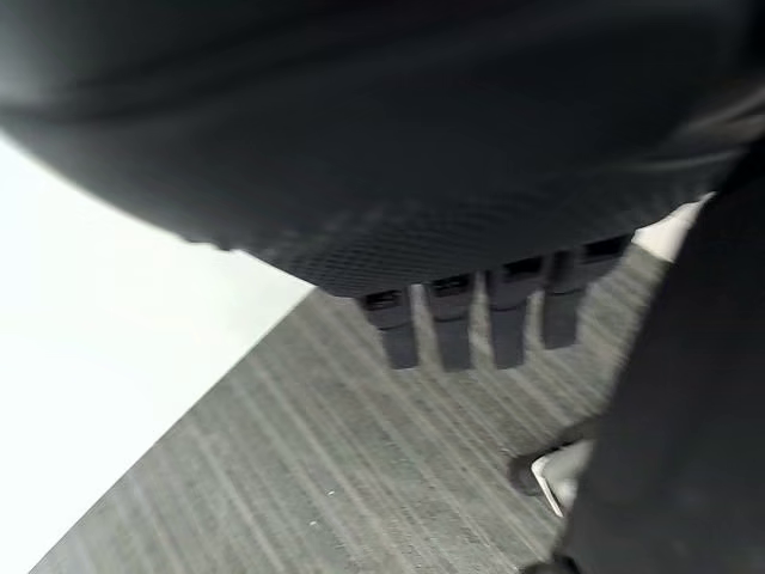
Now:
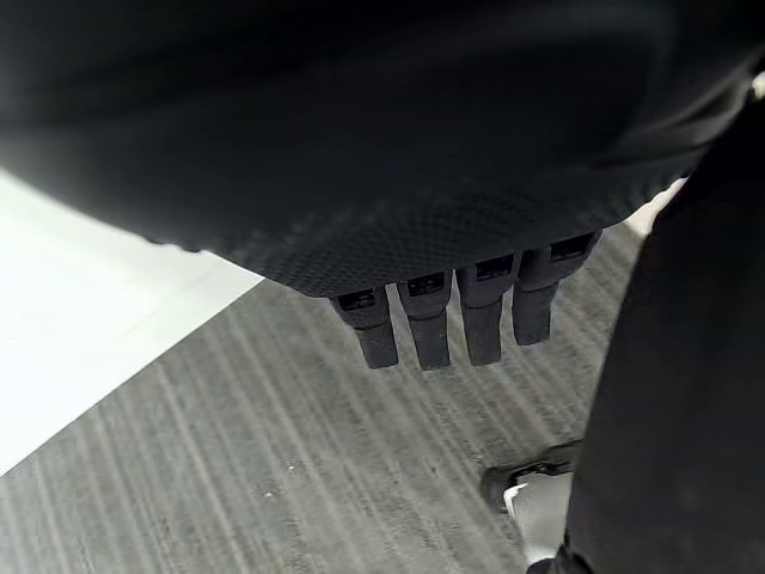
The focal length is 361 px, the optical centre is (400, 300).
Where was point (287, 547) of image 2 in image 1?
[339, 570]
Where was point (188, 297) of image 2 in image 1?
[208, 349]
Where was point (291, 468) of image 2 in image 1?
[330, 493]
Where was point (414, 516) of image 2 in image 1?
[454, 516]
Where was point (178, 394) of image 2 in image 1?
[212, 442]
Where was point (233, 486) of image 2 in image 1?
[278, 521]
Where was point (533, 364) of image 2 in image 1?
[536, 356]
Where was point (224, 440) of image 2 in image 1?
[262, 479]
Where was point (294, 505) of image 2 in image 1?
[340, 528]
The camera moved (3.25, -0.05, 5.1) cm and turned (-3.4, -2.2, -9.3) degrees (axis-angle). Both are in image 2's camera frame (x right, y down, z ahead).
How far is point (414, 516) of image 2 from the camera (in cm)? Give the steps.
Match in image 1: (454, 516)
Lens distortion: small
With the camera's turn undone = (454, 516) rotated by (3.4, 2.2, 9.3) degrees = (433, 496)
Shift in y = 496 − 516 = -20 px
Pixels from centre = 496 − 300 = 196 px
Depth = (focal length × move down − pixels from centre × move ahead) ÷ shift = (361 × (-0.05) − 196 × 5.1) ÷ (-20) = (-18.05 − 999.6) ÷ (-20) = -1017.65 ÷ (-20) = 50.9 cm
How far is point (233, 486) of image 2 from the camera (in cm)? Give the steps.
Match in image 1: (278, 521)
Lens distortion: small
With the camera's turn undone = (278, 521) rotated by (3.4, 2.2, 9.3) degrees = (266, 470)
Shift in x = 266 − 233 = 33 px
Pixels from centre = 266 − 400 = -134 px
Depth = (focal length × move right − pixels from centre × move ahead) ÷ shift = (361 × 3.25 − (-134) × 5.1) ÷ 33 = (1173.25 − (-683.4)) ÷ 33 = 1856.65 ÷ 33 = 56.3 cm
